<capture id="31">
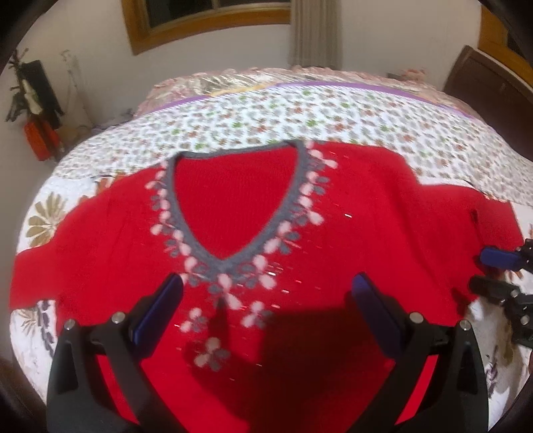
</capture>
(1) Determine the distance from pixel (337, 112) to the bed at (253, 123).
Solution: About 11 cm
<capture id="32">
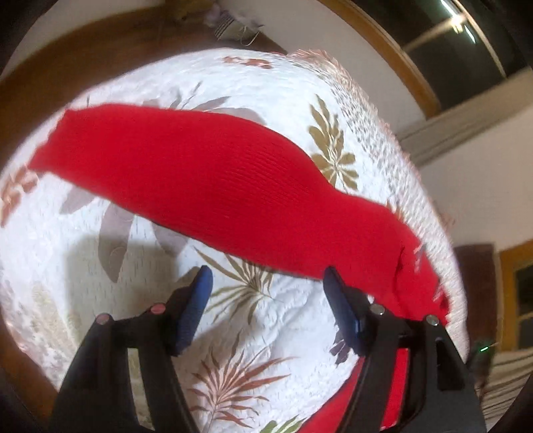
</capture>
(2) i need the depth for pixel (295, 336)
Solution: About 17 cm
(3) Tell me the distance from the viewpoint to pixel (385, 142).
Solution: About 40 cm
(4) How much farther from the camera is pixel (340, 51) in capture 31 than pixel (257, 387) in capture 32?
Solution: 102 cm
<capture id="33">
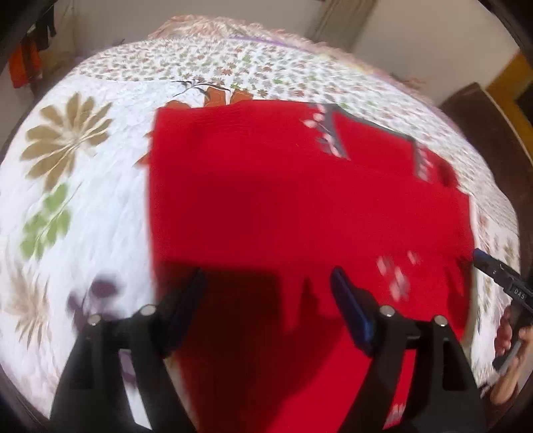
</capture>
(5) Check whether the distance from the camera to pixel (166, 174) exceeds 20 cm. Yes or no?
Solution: No
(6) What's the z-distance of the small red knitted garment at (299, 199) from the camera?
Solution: About 18 cm
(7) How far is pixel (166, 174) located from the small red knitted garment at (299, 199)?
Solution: About 11 cm
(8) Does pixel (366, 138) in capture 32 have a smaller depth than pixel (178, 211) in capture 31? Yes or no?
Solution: No
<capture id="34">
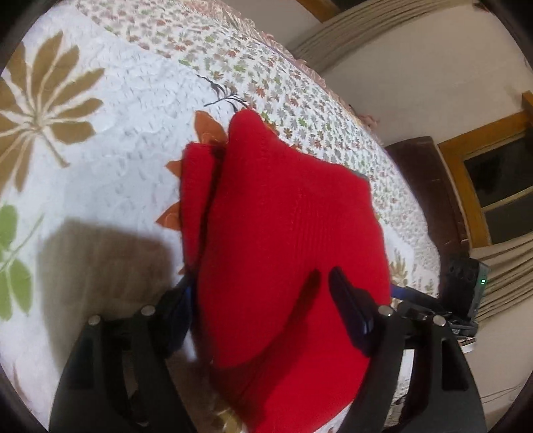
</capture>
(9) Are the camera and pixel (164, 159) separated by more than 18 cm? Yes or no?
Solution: No
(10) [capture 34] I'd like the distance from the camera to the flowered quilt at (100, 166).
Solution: About 8 cm
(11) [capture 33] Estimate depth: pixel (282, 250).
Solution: About 16 cm
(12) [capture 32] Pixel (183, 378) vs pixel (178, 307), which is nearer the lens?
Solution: Pixel (178, 307)
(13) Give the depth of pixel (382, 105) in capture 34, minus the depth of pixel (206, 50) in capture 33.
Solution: 136 cm
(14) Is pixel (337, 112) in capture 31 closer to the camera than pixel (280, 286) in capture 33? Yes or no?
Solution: No
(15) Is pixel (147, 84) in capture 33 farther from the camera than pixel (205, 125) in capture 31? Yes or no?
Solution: No
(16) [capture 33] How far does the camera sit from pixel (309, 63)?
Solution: About 25 cm
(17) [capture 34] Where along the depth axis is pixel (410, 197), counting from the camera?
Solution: About 48 cm
